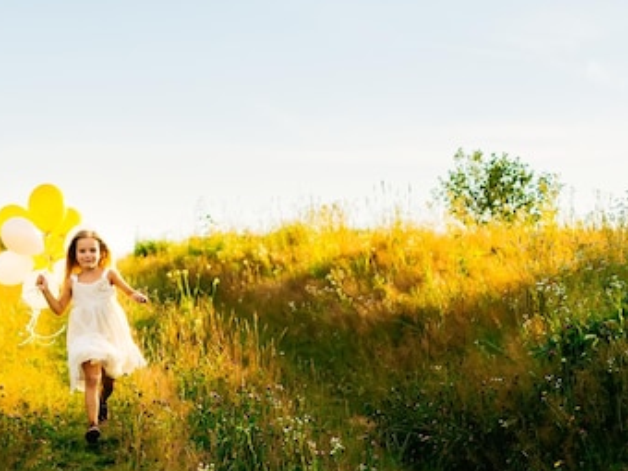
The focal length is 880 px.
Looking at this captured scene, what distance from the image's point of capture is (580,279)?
8299 millimetres

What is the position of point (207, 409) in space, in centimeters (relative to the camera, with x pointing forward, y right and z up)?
(702, -85, -139)

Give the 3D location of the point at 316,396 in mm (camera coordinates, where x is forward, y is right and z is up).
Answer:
(8060, 19, -1460)

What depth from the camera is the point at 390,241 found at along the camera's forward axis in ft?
38.3

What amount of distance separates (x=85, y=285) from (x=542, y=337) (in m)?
3.73

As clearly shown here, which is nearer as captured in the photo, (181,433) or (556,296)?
(181,433)

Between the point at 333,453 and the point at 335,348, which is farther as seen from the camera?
the point at 335,348

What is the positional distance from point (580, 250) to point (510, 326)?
175 cm

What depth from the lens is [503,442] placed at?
260 inches

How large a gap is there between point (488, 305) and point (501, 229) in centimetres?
295

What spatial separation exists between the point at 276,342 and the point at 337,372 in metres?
1.12

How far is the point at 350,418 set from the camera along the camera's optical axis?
25.4 feet

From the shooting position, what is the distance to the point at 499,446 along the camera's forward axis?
662 centimetres

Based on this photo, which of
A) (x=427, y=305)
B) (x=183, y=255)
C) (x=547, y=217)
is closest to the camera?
(x=427, y=305)

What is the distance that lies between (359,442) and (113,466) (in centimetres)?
189

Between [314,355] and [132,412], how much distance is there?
2.82 metres

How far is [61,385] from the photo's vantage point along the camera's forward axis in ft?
26.5

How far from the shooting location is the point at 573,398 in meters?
6.39

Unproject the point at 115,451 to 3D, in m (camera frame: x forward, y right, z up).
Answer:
(6.51, -1.48, -1.61)

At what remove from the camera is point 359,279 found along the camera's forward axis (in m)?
10.7

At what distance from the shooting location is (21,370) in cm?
822

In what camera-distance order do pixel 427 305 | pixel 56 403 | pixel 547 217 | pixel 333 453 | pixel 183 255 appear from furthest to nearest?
pixel 183 255 → pixel 547 217 → pixel 427 305 → pixel 56 403 → pixel 333 453
